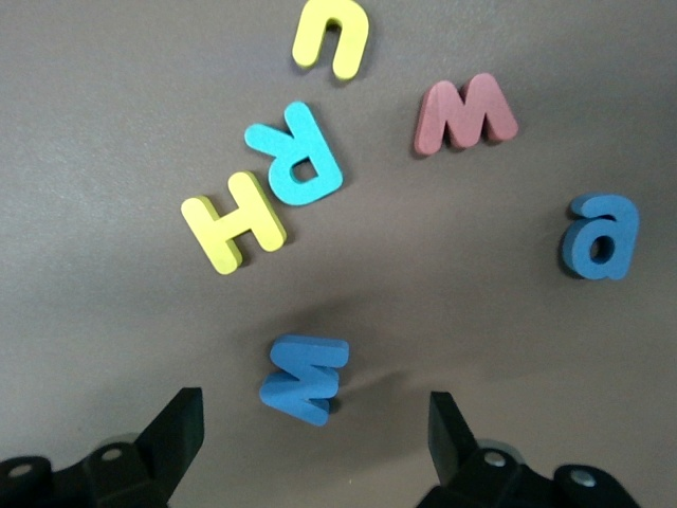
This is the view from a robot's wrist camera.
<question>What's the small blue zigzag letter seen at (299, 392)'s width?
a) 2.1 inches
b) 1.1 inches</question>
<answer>b) 1.1 inches</answer>
